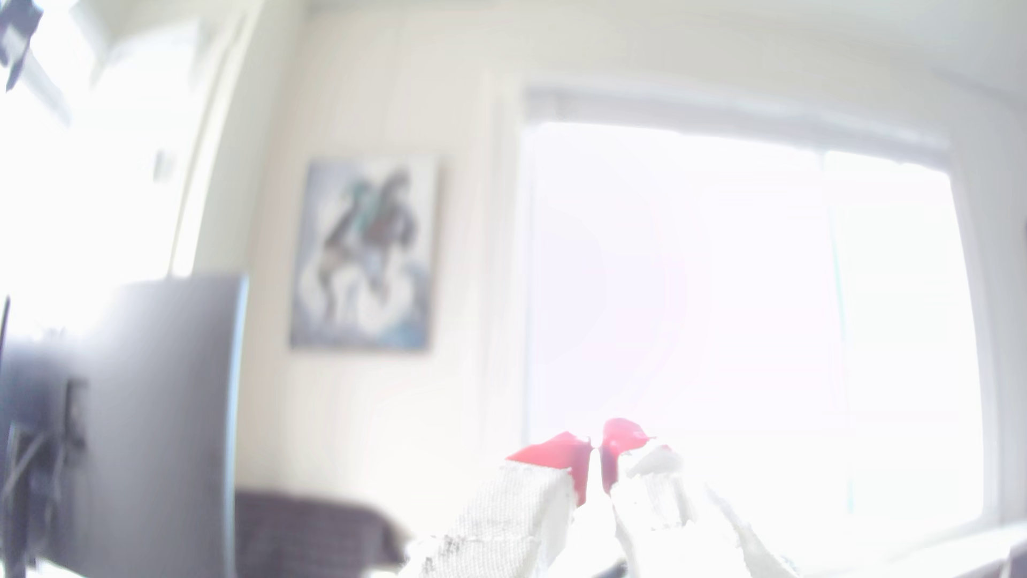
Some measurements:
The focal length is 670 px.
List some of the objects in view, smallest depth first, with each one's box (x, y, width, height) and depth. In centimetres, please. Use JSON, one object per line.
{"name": "gray computer monitor", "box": [0, 277, 246, 301], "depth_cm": 73.5}
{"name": "framed abstract painting", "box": [290, 157, 148, 192], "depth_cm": 183.9}

